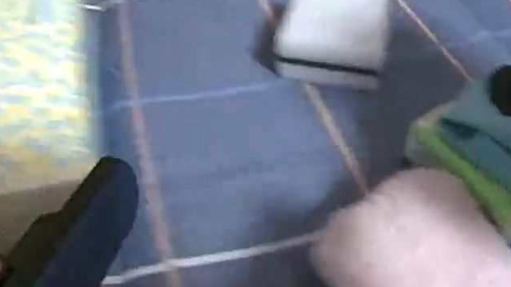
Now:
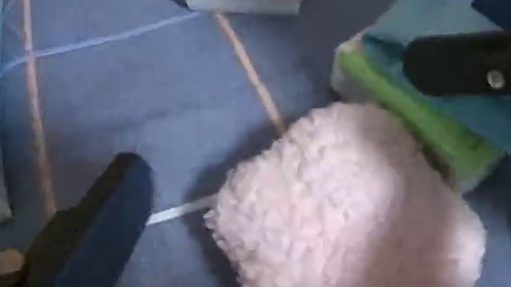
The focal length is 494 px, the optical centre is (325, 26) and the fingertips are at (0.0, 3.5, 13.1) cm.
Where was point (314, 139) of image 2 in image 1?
[400, 195]
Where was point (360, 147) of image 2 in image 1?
[438, 204]
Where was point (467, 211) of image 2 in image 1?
out of view
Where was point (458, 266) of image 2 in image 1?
out of view
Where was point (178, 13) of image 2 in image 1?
[271, 78]
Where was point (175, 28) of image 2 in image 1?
[269, 92]
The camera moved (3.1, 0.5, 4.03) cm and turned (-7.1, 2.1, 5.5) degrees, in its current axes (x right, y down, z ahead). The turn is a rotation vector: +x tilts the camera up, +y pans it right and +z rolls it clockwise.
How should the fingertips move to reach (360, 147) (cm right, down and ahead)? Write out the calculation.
Match in image 1: (438, 204)
Lens distortion: too large to triangulate
Estimated depth ≈ 14.0 cm
Right of the camera = (x - centre x) × depth / focal length = (360 - 325) × 14.0 / 494 = 1.0 cm
Down from the camera = (y - centre y) × depth / focal length = (147 - 26) × 14.0 / 494 = 3.4 cm
Offset = (right, down, depth) - fingertips = (1.0, 3.4, 14.0) - (0.0, 3.5, 13.1) = (1.0, -0.1, 0.9) cm
Would the fingertips close on that exact spot? maybe
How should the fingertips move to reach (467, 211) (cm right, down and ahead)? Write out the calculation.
Match in image 1: out of view, so can't triangulate
Estimated depth ≈ 13.8 cm
Right of the camera ≈ 4.3 cm
Down from the camera ≈ 5.6 cm
Offset = (right, down, depth) - fingertips = (4.3, 5.6, 13.8) - (0.0, 3.5, 13.1) = (4.3, 2.1, 0.7) cm
Would the fingertips close on that exact spot? no
